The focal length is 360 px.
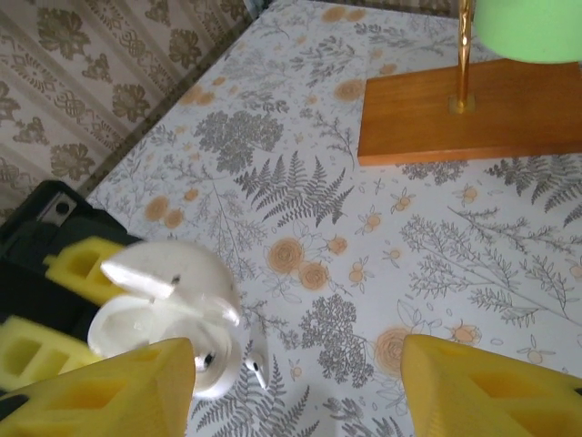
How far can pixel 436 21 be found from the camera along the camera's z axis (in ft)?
1.551

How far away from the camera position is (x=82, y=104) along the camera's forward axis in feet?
1.872

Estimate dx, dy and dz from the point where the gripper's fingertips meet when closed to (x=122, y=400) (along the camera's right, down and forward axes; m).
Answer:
(-0.032, -0.003, -0.031)

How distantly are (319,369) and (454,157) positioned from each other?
0.245 metres

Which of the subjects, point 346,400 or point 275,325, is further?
point 275,325

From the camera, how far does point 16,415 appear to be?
0.059 metres

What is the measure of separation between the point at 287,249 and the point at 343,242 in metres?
0.061

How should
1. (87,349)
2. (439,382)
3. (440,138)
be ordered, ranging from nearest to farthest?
(439,382)
(87,349)
(440,138)

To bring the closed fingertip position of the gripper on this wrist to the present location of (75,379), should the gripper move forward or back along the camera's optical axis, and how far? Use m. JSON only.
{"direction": "back", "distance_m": 0.023}

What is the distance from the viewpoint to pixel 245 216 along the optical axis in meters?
0.426

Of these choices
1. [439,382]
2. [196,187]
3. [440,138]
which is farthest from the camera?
[196,187]

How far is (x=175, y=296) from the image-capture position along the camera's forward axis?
108mm

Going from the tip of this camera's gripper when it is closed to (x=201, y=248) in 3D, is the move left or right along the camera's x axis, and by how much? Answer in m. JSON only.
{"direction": "left", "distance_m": 0.029}

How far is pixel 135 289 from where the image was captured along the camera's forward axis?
0.115m

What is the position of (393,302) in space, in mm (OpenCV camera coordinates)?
(89, 76, 318)

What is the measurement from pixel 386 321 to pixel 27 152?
0.581 meters

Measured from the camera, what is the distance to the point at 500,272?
29.8 cm

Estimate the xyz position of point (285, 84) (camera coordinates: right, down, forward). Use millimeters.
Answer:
(-11, -196, 520)

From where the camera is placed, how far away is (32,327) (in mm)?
118

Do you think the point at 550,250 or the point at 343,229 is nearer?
the point at 550,250

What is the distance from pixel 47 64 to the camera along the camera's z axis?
51.6 centimetres

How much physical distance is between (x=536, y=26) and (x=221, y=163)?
0.387 m

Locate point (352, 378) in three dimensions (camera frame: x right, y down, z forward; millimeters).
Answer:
(50, 136, 300)

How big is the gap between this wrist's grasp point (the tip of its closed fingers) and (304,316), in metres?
0.255

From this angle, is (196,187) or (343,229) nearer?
(343,229)

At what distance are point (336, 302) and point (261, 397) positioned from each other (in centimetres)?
10.9

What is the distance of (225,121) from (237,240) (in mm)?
208
